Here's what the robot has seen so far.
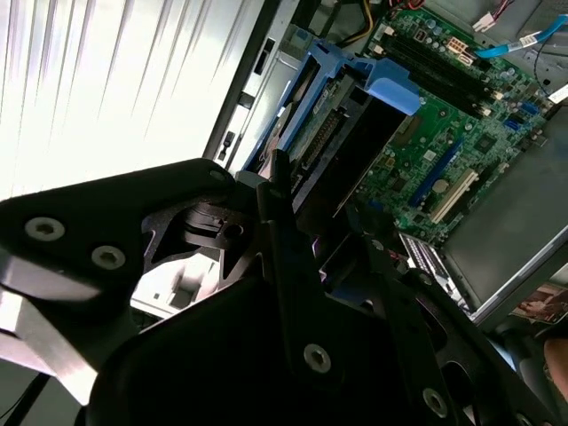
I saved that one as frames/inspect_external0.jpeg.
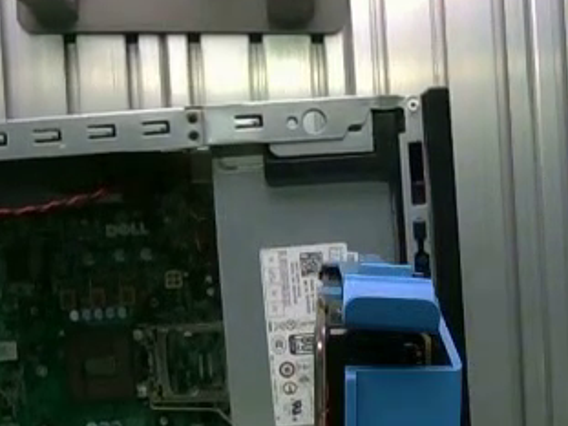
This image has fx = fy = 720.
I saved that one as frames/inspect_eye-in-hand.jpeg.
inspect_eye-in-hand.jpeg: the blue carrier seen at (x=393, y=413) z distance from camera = 120 mm
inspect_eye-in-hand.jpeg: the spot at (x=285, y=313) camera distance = 310 mm
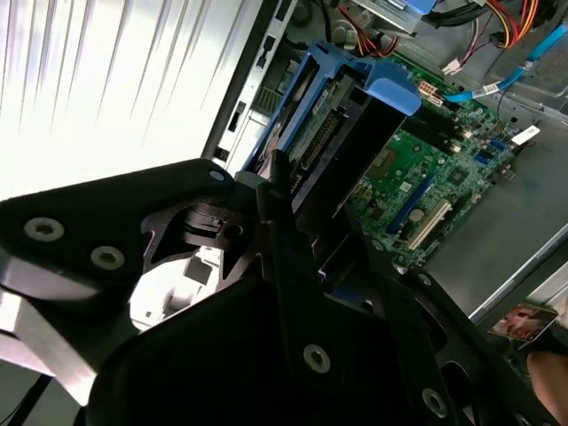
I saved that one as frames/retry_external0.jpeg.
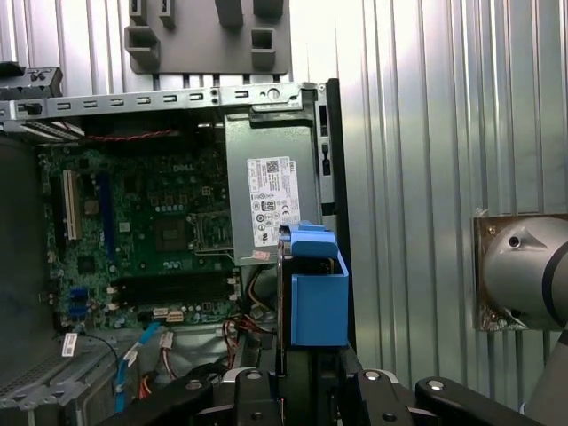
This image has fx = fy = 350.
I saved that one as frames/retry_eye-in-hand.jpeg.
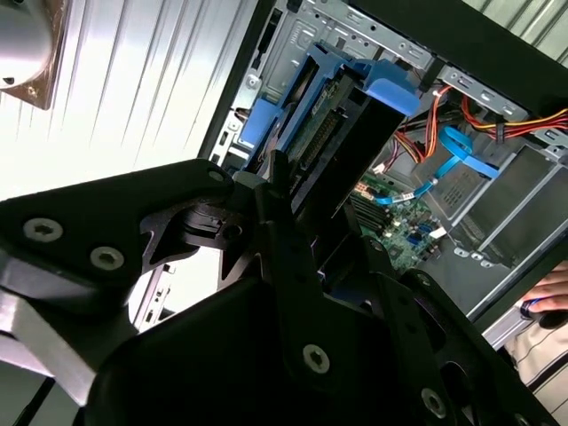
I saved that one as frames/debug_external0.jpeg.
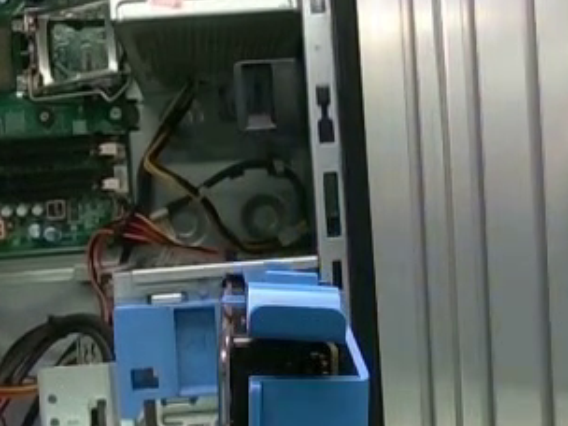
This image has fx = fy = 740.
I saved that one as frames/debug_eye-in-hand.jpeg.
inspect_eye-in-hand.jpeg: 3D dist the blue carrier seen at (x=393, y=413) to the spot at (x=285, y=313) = 191 mm
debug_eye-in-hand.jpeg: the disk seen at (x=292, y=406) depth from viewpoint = 120 mm
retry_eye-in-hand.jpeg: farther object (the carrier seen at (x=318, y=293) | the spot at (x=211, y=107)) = The spot at (x=211, y=107)
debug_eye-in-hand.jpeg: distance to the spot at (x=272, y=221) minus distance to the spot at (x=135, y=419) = 163 mm
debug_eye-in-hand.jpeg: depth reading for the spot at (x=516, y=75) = 493 mm
